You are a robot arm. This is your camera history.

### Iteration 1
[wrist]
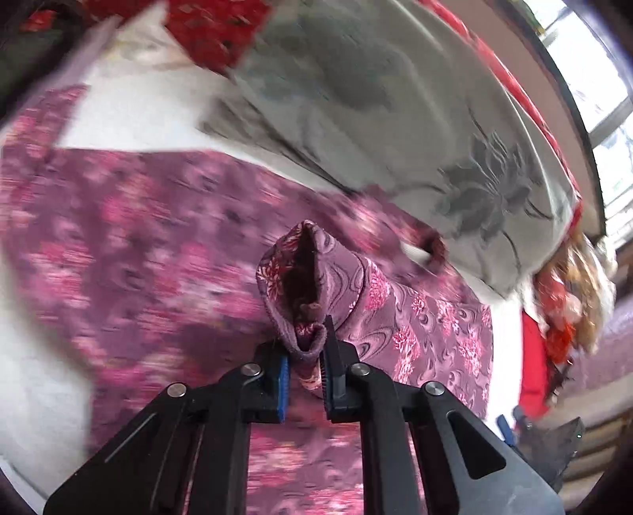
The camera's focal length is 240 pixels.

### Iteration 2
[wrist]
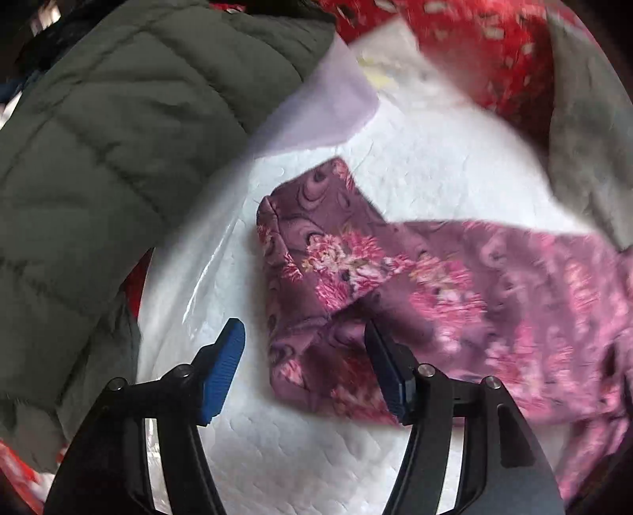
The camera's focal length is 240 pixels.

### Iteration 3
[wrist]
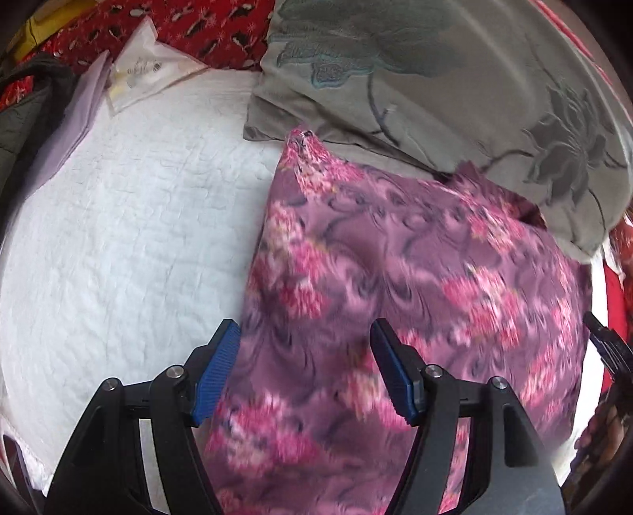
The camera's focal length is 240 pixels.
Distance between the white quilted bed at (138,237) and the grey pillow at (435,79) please 26.4 cm
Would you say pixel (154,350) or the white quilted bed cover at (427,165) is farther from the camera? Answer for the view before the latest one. the white quilted bed cover at (427,165)
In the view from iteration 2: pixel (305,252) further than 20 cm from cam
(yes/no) no
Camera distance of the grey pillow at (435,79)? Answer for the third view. 13.2 cm
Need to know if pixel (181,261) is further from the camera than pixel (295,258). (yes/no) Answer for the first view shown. yes
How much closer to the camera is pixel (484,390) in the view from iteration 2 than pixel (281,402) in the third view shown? 5.6 cm
